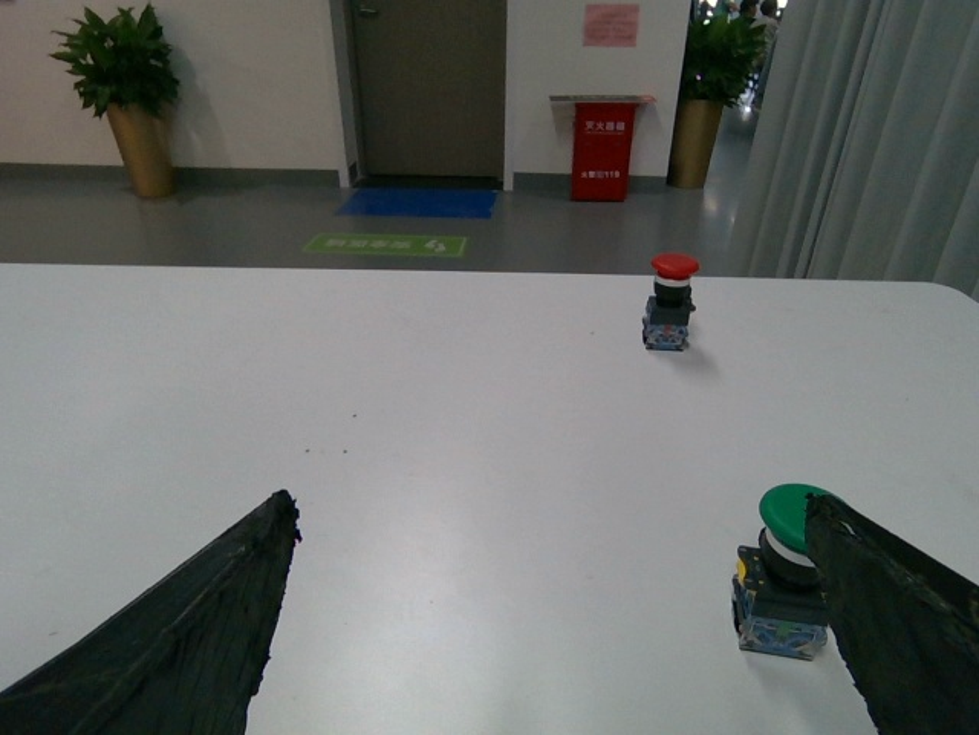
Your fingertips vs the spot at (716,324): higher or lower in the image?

lower

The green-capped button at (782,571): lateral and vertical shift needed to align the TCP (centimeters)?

11.1 to the right, 12.3 down

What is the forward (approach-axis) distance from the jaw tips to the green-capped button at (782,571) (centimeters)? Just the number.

9.8

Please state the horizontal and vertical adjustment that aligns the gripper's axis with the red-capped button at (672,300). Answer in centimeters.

13.7 to the right, 12.5 down

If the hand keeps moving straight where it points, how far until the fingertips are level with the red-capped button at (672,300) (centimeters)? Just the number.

38.0

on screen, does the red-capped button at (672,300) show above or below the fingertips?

above

